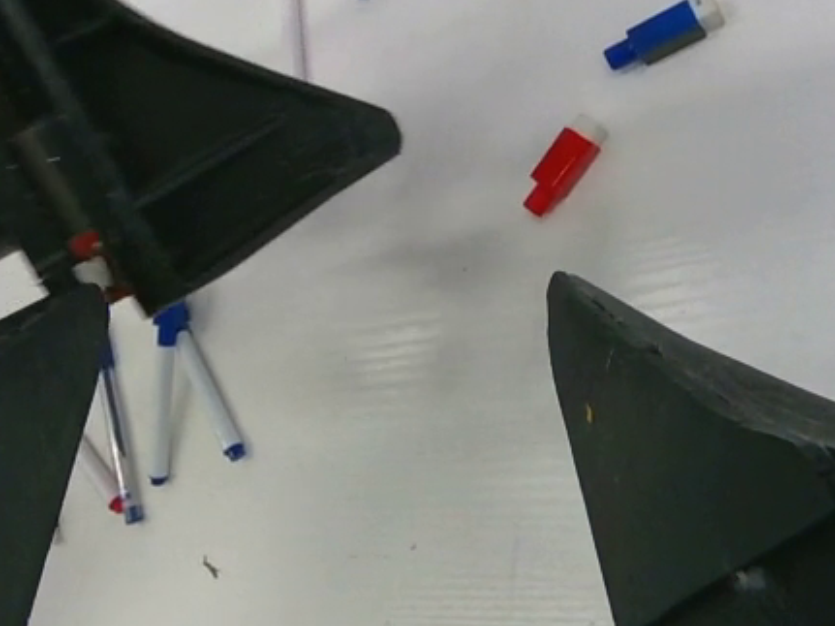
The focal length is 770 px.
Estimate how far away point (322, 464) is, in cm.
33.2
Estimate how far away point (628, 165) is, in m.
0.275
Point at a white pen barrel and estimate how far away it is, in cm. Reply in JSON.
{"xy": [188, 349], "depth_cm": 38.5}
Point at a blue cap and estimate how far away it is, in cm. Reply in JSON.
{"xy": [620, 57], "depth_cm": 27.6}
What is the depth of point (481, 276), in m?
0.303
